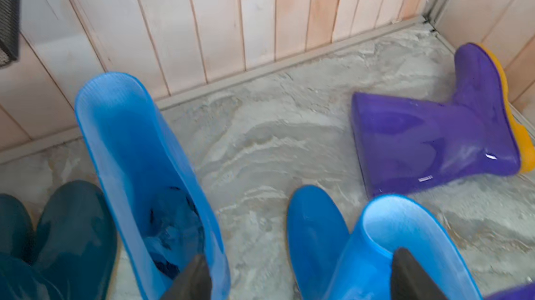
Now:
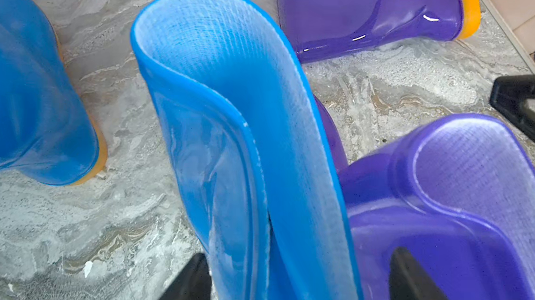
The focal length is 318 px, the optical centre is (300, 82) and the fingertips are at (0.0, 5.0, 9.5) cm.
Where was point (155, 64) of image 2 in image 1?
[378, 248]
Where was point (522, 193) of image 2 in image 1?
out of view
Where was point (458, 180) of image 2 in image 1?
out of view
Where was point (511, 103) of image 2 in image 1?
out of view
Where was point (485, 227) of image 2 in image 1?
out of view
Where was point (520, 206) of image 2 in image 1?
out of view
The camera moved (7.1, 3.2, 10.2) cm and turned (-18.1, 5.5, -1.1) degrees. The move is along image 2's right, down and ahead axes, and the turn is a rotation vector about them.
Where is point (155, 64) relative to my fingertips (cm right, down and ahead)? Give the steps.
Match in image 1: (378, 248)
Lens distortion: small
Without the rotation = (378, 248) rotated by (18.1, -5.5, 1.1) degrees = (338, 134)
Parallax in x = 338 - 155 = 183 px
Pixels from centre = 338 - 300 = 38 px
Depth = (focal length · move right - pixels from centre · move ahead) / parallax = (318 · 7.1 - 38 · 10.2) / 183 = (2257.8 - 387.6) / 183 = 1870.2 / 183 = 10.2 cm
Right of the camera = (x - centre x) · depth / focal length = (155 - 300) · 10.2 / 318 = -4.7 cm
Down from the camera = (y - centre y) · depth / focal length = (64 - 82) · 10.2 / 318 = -0.6 cm
Offset = (right, down, depth) - fingertips = (-4.7, -0.6, 10.2) - (0.0, 5.0, 9.5) = (-4.7, -5.6, 0.7) cm
Between the fingers? no
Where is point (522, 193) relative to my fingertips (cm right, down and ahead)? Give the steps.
Match in image 1: out of view, so can't triangulate
Depth by eye ≈ 12.3 cm
Right of the camera ≈ 8.6 cm
Down from the camera ≈ 4.0 cm
Offset = (right, down, depth) - fingertips = (8.6, 4.0, 12.3) - (0.0, 5.0, 9.5) = (8.6, -1.0, 2.8) cm
Between the fingers? no
